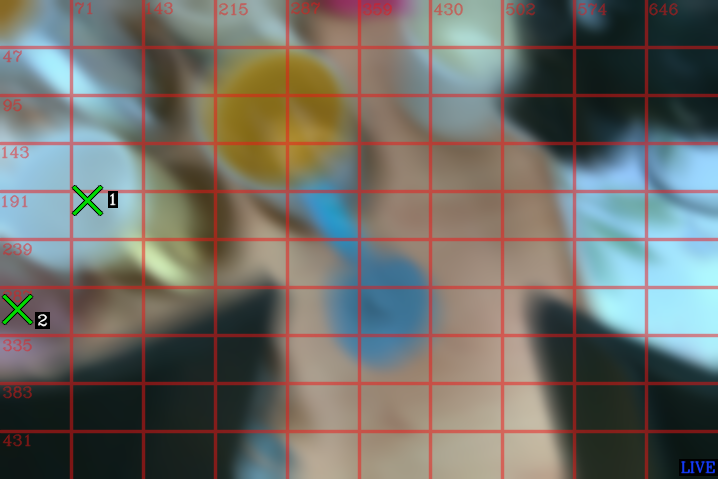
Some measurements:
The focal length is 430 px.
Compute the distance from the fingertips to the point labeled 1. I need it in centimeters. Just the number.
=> 26.9
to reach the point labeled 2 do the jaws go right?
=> No
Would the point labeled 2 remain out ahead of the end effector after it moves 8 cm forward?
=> No
